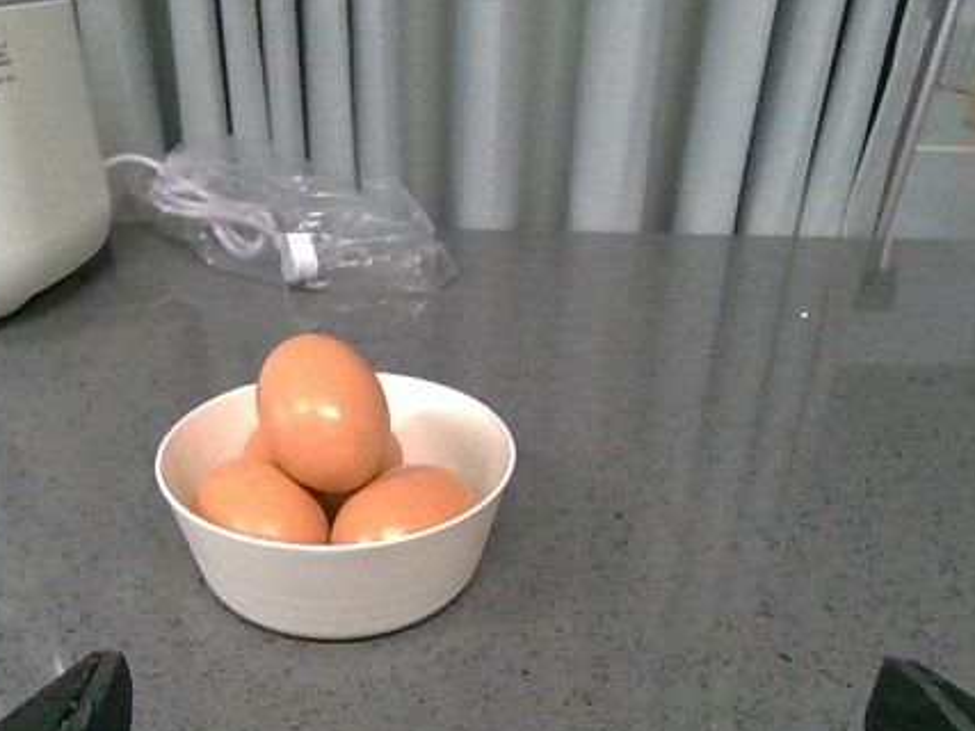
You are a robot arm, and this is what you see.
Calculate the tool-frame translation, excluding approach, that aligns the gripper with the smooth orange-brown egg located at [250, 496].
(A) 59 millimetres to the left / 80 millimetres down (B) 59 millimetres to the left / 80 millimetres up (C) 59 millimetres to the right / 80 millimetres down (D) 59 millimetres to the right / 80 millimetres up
A
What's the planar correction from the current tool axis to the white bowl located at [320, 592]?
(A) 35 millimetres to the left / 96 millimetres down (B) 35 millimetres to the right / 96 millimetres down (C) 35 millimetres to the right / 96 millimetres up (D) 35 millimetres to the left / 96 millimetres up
A
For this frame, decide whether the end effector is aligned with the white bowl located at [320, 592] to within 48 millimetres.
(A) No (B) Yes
A
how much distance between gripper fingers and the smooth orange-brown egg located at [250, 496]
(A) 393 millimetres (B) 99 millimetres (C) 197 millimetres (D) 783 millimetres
C
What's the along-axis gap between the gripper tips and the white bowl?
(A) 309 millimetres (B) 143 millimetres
B
